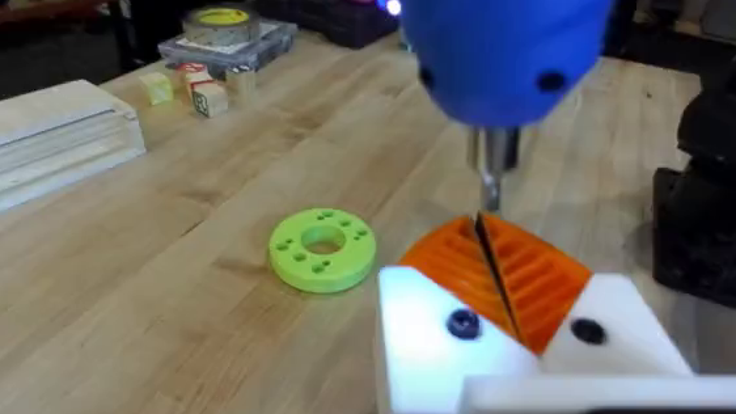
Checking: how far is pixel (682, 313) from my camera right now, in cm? Approx. 38.3 cm
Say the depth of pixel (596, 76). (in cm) Approx. 78.5 cm
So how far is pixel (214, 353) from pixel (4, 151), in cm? Approx. 29.8 cm
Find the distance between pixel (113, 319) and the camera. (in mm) Approx. 342 mm
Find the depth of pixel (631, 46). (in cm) Approx. 167.9 cm
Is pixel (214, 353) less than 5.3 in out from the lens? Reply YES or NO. NO
